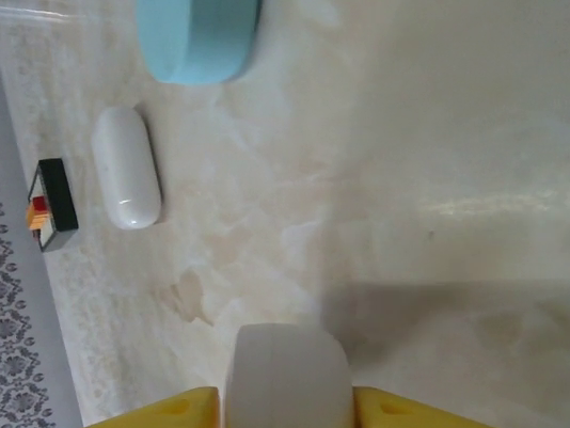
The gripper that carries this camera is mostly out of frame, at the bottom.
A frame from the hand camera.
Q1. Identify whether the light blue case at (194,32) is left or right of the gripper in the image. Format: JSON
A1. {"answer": "left"}

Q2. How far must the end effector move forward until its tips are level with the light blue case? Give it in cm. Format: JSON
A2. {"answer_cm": 5.7}

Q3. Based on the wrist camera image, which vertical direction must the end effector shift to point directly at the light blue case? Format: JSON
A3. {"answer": "up"}

